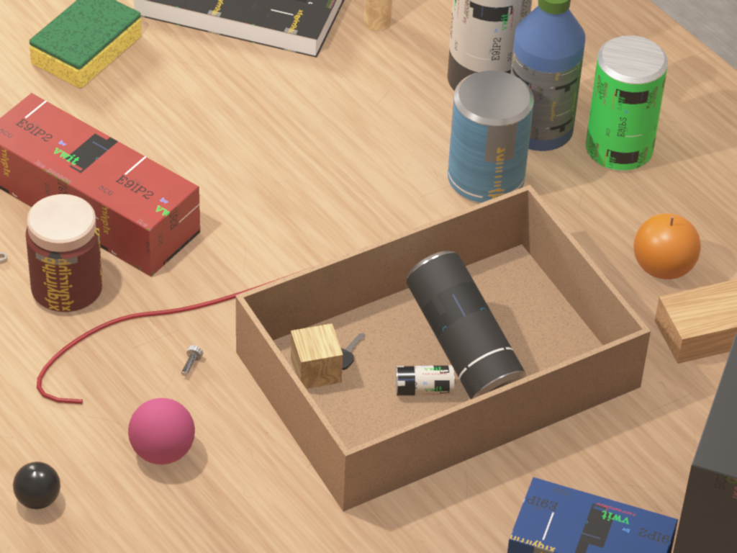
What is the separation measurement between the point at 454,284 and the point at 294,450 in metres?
0.20

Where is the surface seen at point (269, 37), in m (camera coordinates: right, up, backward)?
(-0.099, 0.239, -2.452)

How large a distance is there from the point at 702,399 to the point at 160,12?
2.298 feet

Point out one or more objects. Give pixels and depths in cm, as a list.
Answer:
- block [317,356]: 212.5 cm

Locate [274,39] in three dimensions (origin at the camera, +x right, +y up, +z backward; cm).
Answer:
(-9.4, 23.7, -245.3)

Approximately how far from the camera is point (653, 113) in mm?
2307

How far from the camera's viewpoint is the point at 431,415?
80.44 inches

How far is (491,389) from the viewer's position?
82.75 inches

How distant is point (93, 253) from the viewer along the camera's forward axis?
7.109ft

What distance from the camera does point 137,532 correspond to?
2.04 metres

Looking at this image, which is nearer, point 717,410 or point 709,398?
point 717,410

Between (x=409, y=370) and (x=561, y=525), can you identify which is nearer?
(x=561, y=525)

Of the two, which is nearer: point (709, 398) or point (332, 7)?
point (709, 398)

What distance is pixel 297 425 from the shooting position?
2.10 meters

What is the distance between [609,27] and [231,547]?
0.76 metres

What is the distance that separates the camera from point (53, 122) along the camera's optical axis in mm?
2286

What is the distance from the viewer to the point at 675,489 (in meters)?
2.09

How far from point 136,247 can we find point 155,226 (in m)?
0.04
